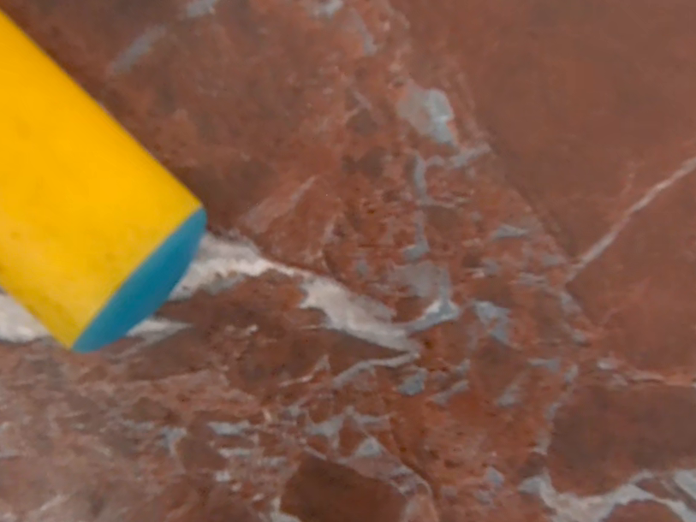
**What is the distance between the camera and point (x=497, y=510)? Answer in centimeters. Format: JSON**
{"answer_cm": 10}

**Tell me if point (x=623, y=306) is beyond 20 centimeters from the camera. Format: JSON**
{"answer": false}

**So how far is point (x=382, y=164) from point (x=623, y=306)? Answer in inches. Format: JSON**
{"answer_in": 2}

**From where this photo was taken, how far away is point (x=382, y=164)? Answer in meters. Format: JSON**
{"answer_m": 0.09}

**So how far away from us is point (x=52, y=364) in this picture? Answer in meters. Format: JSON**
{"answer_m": 0.09}

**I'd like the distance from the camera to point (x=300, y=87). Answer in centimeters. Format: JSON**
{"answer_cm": 9}

